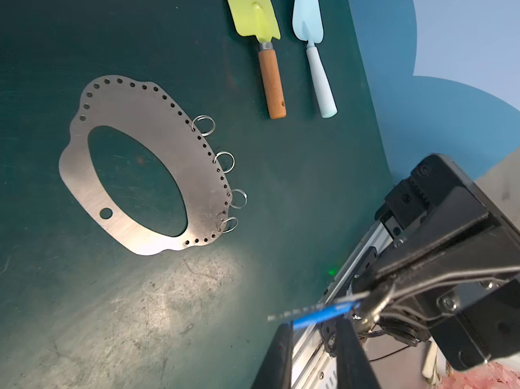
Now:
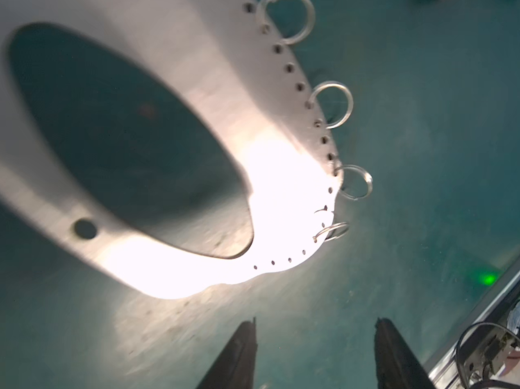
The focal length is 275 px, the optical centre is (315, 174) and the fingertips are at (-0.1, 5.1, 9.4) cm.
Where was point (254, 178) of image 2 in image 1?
[187, 195]
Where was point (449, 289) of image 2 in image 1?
[304, 272]
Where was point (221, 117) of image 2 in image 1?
[173, 165]
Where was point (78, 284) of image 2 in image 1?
[97, 243]
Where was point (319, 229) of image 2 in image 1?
[221, 222]
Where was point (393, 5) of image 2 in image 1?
[251, 121]
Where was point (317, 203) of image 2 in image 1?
[219, 209]
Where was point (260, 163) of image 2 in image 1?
[191, 188]
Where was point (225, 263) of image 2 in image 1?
[172, 239]
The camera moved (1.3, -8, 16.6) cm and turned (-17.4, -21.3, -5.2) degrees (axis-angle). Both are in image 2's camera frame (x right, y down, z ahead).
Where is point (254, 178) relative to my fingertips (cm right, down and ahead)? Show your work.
Match in image 1: (187, 195)
Lens distortion: small
Without the rotation = (187, 195) rotated by (17.4, 21.3, 5.2) degrees = (299, 105)
Parallax in y = 105 - 178 = -73 px
Pixels from centre = 105 - 174 = -69 px
Depth = (focal length * move down - pixels from centre * move ahead) / parallax = (275 * (-8) - (-69) * 16.6) / (-73) = (-2200 - (-1145.4)) / (-73) = -1054.6 / (-73) = 14.4 cm
Right of the camera = (x - centre x) * depth / focal length = (254 - 315) * 14.4 / 275 = -3.2 cm
Down from the camera = (y - centre y) * depth / focal length = (178 - 174) * 14.4 / 275 = 0.2 cm
Offset = (right, down, depth) - fingertips = (-3.2, 0.2, 14.4) - (-0.1, 5.1, 9.4) = (-3.1, -4.9, 5.0) cm
Is that point where the fingertips would close? no
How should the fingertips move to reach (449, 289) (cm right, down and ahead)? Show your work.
Match in image 1: (304, 272)
Lens distortion: small
Without the rotation = (304, 272) rotated by (17.4, 21.3, 5.2) degrees = (403, 190)
Parallax in y = 190 - 289 = -99 px
Pixels from centre = 190 - 174 = 16 px
Depth = (focal length * move down - pixels from centre * move ahead) / parallax = (275 * (-8) - 16 * 16.6) / (-99) = (-2200 - 265.6) / (-99) = -2465.6 / (-99) = 24.9 cm
Right of the camera ~ 12.2 cm
Down from the camera ~ 9.6 cm
Offset = (right, down, depth) - fingertips = (12.2, 9.6, 24.9) - (-0.1, 5.1, 9.4) = (12.3, 4.5, 15.5) cm
Is that point where the fingertips would close? no
